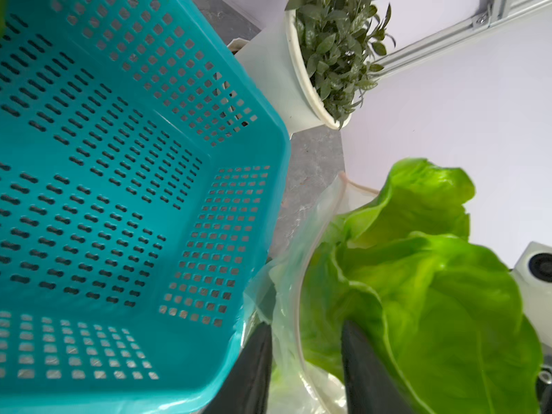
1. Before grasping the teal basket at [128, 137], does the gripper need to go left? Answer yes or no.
Yes
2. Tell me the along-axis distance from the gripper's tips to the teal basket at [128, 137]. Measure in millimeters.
About 176 millimeters
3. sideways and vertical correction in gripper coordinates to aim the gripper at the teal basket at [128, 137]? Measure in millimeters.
176 millimeters to the left and 39 millimeters up
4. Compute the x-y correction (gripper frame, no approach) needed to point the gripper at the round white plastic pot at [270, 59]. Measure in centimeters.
3.9 centimeters to the left and 10.7 centimeters up
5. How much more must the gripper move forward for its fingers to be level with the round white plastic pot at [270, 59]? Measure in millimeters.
About 267 millimeters
